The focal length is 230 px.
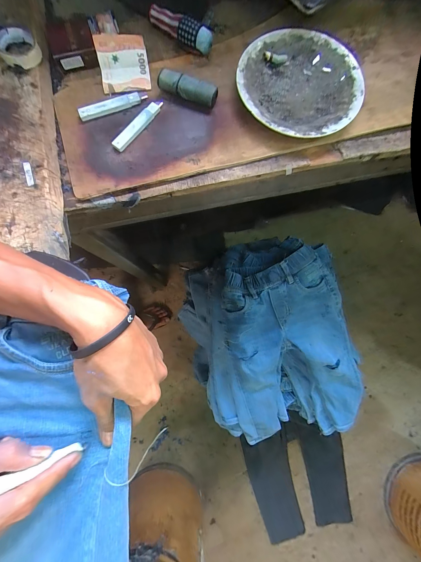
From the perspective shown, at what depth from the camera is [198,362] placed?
1.012 metres

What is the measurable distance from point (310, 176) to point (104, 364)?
0.388 m

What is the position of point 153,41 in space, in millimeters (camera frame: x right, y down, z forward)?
(-85, -357, 347)

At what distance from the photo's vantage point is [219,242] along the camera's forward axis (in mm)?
1129

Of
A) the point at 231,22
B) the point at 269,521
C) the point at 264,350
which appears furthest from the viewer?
the point at 269,521

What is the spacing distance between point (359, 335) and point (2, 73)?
1.372m

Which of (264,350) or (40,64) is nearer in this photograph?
(40,64)

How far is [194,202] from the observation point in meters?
0.375

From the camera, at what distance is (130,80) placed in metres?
0.324

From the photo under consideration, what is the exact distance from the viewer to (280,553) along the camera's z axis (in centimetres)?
94.3

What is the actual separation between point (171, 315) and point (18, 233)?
824mm

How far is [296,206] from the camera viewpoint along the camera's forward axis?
1073 millimetres

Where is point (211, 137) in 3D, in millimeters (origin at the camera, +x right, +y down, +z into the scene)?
(1, -200, 324)

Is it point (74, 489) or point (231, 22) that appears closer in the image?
point (74, 489)

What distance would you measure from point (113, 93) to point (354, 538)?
1.642m

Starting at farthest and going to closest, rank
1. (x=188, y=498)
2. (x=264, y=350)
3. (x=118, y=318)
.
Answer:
(x=188, y=498) > (x=264, y=350) > (x=118, y=318)

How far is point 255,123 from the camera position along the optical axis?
32.5cm

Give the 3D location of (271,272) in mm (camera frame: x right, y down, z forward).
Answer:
(150, -22, 570)

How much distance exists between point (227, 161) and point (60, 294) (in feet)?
0.853

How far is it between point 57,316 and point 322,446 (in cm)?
122.7

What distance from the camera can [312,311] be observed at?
0.594m

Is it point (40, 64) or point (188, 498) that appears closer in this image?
point (40, 64)

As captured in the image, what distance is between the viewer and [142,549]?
2.053ft
